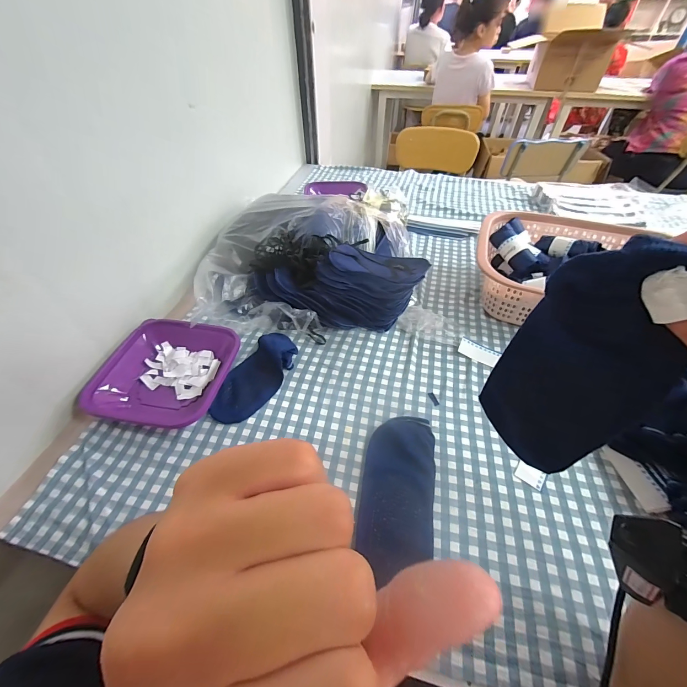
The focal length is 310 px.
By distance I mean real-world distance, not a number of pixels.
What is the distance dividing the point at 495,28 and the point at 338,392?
2161 mm

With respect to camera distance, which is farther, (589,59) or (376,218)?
(589,59)

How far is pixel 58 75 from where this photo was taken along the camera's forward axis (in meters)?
0.41

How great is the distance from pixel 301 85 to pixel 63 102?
0.79 meters

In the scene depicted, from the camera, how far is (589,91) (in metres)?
1.88

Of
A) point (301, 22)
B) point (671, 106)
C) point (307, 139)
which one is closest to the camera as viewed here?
point (301, 22)

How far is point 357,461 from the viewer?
1.360 feet

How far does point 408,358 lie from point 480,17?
206.1 cm

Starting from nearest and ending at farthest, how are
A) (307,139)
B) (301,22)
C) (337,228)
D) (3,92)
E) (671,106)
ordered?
1. (3,92)
2. (337,228)
3. (301,22)
4. (307,139)
5. (671,106)

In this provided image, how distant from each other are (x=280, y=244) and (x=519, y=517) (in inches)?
22.37

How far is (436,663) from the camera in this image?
0.29 metres

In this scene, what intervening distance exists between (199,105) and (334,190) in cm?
43.8

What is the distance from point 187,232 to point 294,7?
2.449 feet

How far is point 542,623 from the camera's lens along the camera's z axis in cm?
30.7

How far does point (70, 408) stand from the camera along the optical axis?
1.507 ft

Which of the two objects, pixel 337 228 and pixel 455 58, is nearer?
pixel 337 228

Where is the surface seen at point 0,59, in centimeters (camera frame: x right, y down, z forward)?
(-38.9, -32.3, 35.1)

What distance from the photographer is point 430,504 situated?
1.227 ft

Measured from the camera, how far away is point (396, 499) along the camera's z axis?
38.1cm

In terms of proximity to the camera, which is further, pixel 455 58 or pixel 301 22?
pixel 455 58

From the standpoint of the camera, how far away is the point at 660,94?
5.721 feet

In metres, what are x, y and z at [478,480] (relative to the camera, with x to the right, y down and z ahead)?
(0.174, 0.176, 0.398)

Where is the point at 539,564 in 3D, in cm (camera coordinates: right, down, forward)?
(21.6, 24.4, 34.1)
